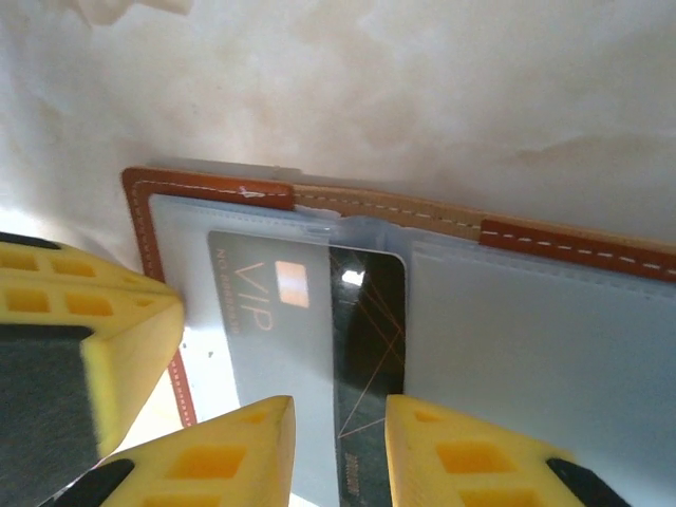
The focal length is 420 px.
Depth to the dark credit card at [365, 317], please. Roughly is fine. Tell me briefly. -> The distance between the lens and the dark credit card at [365, 317] is 10 centimeters.
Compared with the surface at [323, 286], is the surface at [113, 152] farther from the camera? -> yep
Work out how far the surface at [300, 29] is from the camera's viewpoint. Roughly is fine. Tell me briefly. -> The estimated depth of the surface at [300, 29] from the camera is 8 centimeters.
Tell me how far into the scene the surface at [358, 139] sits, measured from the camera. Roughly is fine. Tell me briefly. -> The camera sees the surface at [358, 139] at a depth of 9 centimeters.
